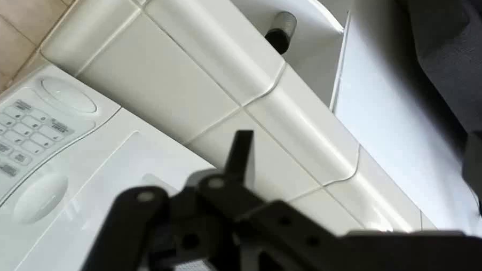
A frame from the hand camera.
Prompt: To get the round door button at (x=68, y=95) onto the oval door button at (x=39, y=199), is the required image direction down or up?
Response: down

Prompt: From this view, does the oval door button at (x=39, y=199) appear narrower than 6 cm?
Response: yep

